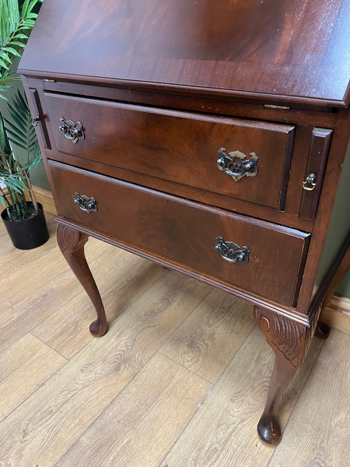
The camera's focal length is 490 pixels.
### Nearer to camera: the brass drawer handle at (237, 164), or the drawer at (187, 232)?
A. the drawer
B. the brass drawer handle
B.

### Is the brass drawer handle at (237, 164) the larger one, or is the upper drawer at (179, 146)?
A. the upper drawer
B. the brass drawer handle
A.

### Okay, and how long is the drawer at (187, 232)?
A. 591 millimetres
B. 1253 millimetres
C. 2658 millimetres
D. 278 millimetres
A.

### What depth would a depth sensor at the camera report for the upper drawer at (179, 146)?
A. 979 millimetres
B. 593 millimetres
A.

